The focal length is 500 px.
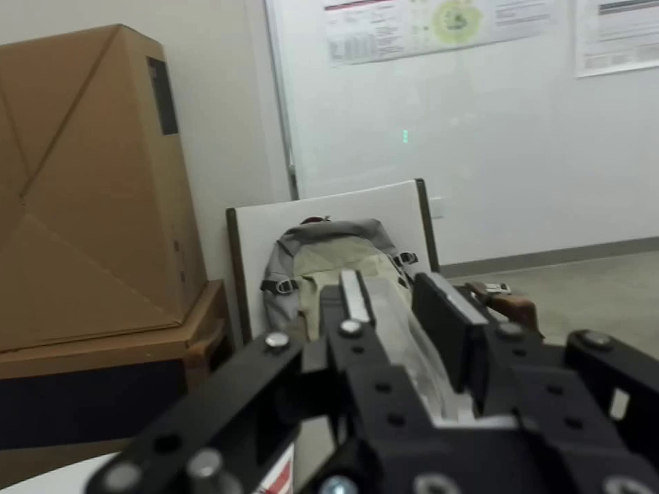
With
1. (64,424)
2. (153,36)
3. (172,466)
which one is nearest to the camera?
(172,466)

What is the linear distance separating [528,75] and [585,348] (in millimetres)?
2838

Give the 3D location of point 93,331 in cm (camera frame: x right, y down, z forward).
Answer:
(-48.0, 17.2, 99.6)

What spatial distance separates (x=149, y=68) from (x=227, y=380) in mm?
1043

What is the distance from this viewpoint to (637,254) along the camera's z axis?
3.069m

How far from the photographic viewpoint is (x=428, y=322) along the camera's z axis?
168 millimetres

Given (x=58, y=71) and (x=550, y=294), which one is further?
(x=550, y=294)

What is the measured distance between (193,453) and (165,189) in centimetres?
97.9

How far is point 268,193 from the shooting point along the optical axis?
120.8cm

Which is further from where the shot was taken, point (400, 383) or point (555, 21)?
point (555, 21)

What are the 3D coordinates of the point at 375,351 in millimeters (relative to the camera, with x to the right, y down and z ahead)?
(11, 24, 118)

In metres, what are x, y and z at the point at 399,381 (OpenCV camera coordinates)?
(0.014, 0.027, 0.101)

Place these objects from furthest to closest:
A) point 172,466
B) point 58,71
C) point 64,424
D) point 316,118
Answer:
point 316,118 > point 64,424 > point 58,71 > point 172,466

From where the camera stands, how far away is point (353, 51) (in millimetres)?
2495

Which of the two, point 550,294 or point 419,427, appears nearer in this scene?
point 419,427

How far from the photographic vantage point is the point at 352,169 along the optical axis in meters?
2.616

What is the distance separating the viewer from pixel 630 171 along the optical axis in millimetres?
2817

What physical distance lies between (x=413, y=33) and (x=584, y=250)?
1.507m

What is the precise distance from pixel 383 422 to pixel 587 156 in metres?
3.052

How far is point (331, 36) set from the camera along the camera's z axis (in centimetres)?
246.6

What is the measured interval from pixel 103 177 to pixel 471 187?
2.191 metres

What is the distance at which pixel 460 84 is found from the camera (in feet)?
8.606

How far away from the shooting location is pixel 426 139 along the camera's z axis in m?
2.669
